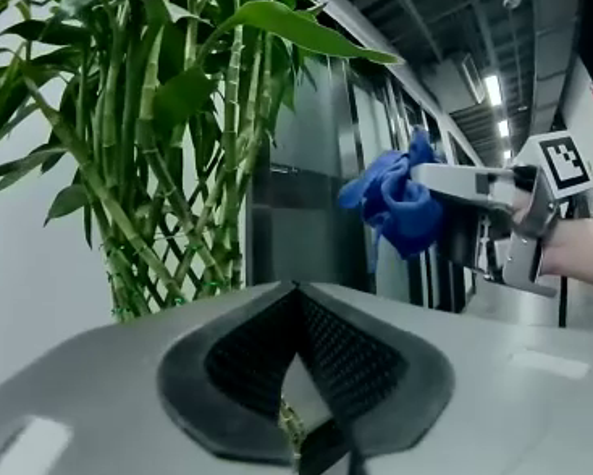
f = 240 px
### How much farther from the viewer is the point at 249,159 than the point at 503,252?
About 16.3 cm

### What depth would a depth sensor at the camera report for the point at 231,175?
About 31.0 cm

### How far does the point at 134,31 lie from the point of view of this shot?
About 18.0 cm

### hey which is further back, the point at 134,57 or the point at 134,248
The point at 134,248

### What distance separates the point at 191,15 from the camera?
About 20.9 cm

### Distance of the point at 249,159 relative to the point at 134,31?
About 23.9 cm

